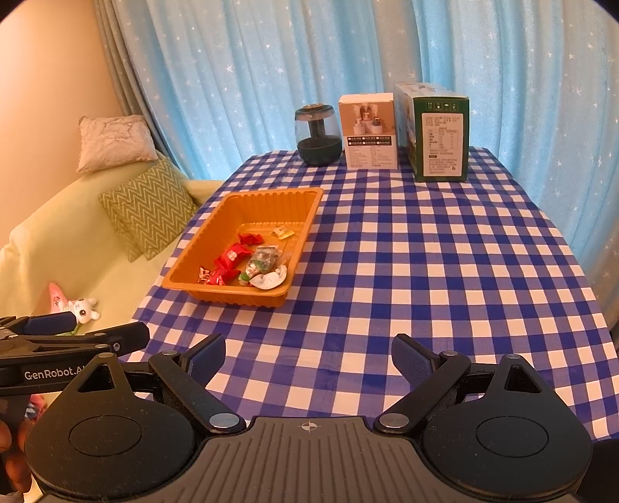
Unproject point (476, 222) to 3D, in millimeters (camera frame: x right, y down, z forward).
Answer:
(320, -88, 484)

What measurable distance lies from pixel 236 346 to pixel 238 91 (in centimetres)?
105.9

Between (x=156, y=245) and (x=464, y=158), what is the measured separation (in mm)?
1266

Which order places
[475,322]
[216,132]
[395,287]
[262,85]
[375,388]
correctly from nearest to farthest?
[375,388] < [475,322] < [395,287] < [262,85] < [216,132]

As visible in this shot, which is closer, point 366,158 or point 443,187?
point 443,187

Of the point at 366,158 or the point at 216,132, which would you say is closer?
the point at 366,158

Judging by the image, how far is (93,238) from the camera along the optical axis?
1105 millimetres

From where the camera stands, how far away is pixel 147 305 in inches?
18.83

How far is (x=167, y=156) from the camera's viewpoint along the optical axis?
1.442 meters

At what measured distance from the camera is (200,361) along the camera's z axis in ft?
0.323

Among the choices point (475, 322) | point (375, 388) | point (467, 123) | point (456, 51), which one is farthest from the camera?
point (456, 51)

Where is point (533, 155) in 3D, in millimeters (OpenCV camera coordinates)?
(736, -370, 681)

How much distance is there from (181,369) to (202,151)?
1525 mm

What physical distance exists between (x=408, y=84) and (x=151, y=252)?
1234mm

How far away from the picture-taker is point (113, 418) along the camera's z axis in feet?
0.162

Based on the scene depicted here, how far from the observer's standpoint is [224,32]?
82.4cm

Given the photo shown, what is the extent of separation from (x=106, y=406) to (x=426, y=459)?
0.073 meters

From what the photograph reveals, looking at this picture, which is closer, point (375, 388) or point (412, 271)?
point (375, 388)

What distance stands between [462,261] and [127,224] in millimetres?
1331

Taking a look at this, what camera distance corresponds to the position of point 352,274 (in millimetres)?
451

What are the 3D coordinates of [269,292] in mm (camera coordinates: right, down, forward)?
(-49, 31, 364)

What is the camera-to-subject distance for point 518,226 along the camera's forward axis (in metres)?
0.452

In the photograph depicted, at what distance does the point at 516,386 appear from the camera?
0.069 m
